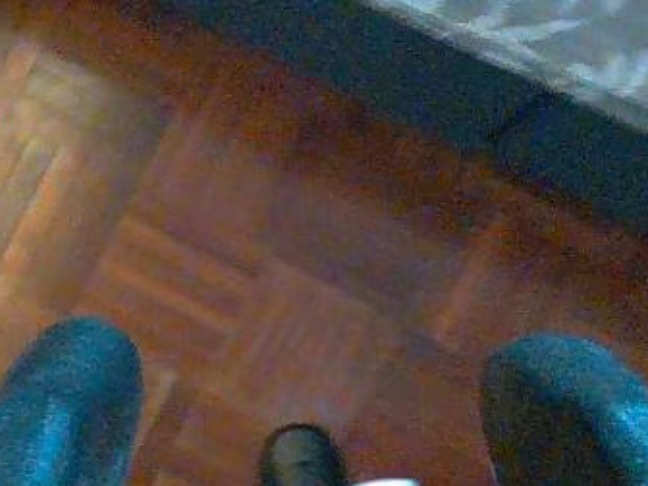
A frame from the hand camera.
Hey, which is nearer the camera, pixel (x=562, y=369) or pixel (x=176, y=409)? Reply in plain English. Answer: Closer: pixel (x=562, y=369)
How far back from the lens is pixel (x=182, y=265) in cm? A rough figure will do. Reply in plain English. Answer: It's roughly 64 centimetres from the lens.
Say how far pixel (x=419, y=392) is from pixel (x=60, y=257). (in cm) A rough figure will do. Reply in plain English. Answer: Looks like 32 centimetres.
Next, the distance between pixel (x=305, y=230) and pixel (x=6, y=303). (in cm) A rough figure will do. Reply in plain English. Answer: ~25 centimetres
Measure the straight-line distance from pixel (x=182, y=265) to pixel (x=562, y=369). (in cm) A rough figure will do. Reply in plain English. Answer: It's about 57 centimetres.
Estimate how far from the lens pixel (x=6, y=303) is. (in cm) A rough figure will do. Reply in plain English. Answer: Close to 62 centimetres.
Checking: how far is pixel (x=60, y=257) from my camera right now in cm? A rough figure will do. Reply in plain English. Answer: About 63 centimetres.
